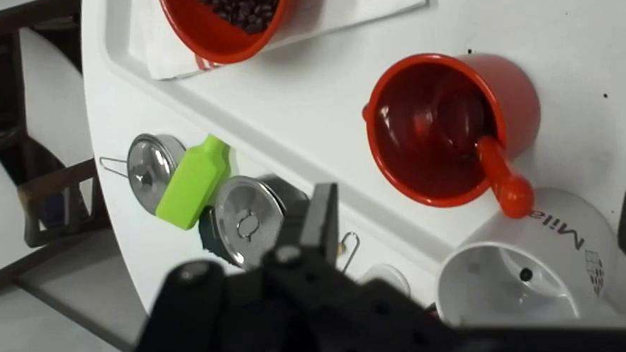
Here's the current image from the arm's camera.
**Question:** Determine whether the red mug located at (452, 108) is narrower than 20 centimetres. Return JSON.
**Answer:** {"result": true}

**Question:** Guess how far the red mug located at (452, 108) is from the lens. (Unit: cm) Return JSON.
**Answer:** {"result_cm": 35.7}

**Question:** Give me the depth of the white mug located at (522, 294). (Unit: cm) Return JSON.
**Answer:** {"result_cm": 35.2}

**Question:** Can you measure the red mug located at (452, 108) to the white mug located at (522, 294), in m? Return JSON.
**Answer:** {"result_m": 0.135}

